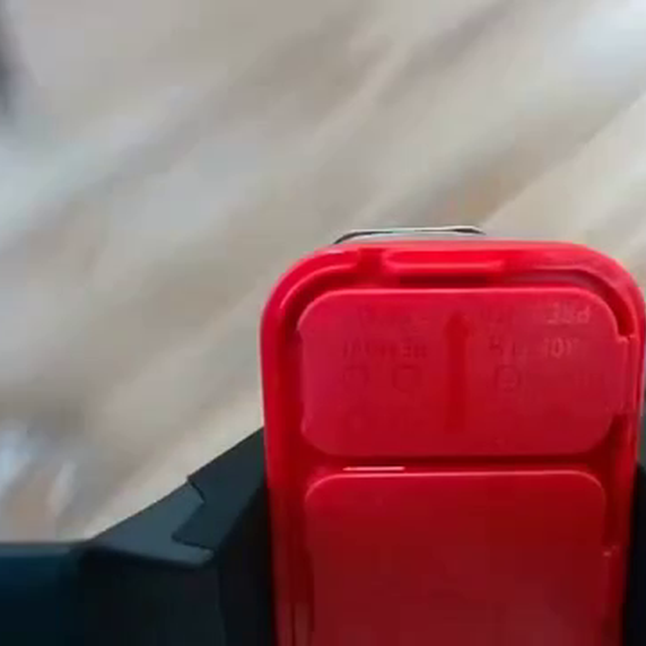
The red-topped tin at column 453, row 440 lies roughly 3.8 centimeters from the fingertips.
